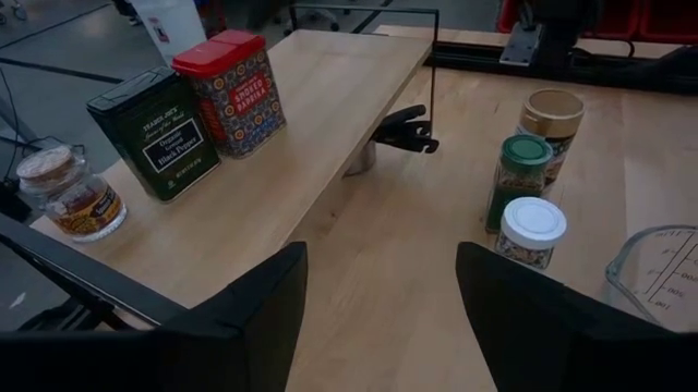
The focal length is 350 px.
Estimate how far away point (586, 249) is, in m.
0.37
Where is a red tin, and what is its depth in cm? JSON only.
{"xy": [233, 80], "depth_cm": 26.5}
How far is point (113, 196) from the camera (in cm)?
25.8
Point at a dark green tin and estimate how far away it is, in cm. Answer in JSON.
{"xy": [160, 133], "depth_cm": 24.4}
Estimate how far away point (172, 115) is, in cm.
24.7
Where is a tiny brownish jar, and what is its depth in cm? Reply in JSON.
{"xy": [72, 195], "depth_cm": 23.1}
